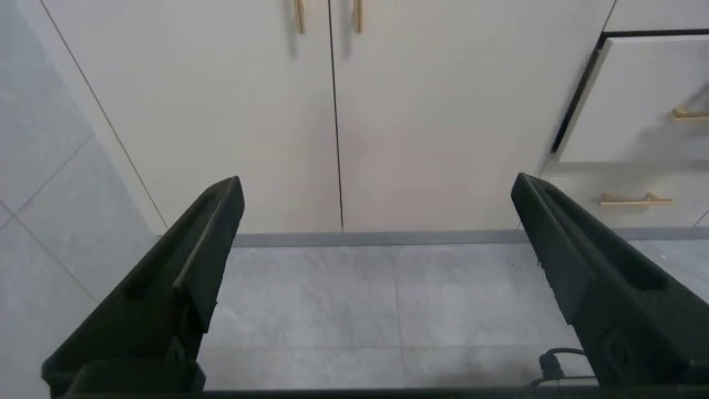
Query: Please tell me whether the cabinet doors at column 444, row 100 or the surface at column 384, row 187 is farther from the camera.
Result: The surface at column 384, row 187, I'd say.
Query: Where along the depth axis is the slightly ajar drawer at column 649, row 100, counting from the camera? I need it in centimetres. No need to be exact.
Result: Maybe 65 centimetres.
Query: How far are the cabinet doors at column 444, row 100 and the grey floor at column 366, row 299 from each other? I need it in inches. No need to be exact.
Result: My estimate is 20 inches.
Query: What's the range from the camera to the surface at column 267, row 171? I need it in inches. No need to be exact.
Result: 29 inches.
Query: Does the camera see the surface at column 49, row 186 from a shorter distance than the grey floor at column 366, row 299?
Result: Yes
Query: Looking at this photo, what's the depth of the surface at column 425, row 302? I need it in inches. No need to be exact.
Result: 35 inches.
